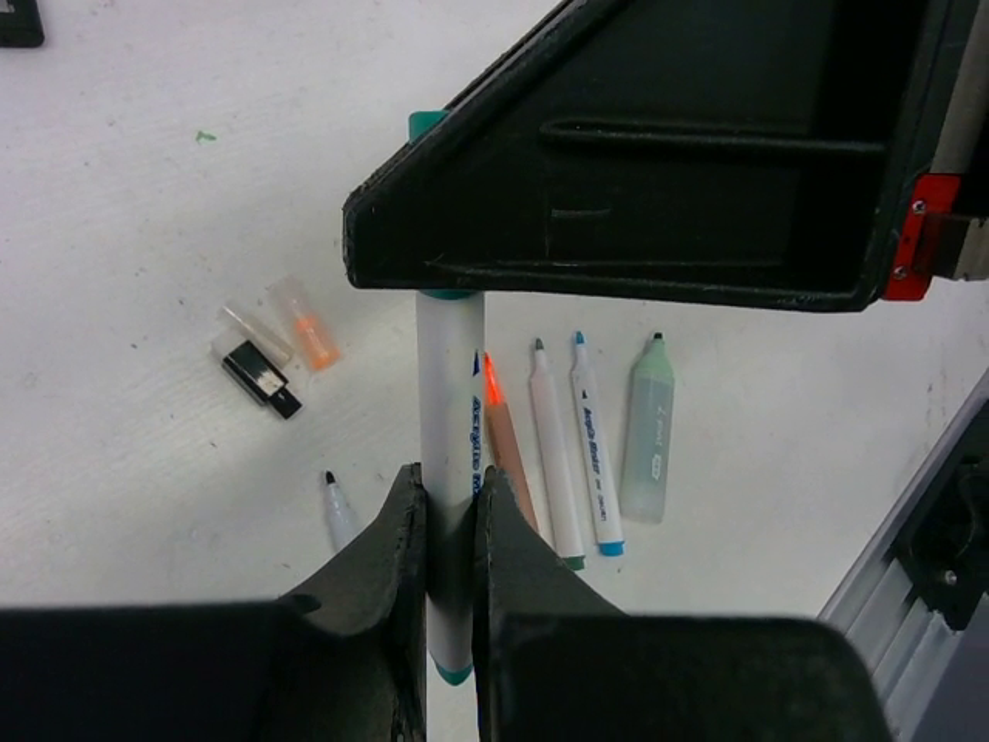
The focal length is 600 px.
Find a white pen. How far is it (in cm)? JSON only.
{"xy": [606, 517], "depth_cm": 29.1}
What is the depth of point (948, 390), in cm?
46.6
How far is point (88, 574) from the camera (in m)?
0.203
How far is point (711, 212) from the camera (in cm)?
9.3
